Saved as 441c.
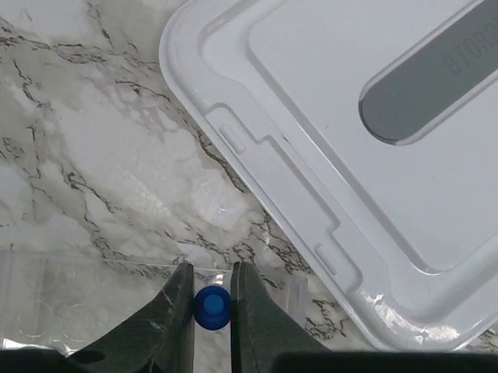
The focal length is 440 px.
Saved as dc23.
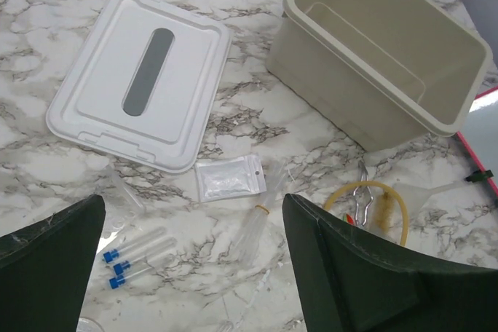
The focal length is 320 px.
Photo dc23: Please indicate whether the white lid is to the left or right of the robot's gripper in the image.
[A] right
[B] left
B
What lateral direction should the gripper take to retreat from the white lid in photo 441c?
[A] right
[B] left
B
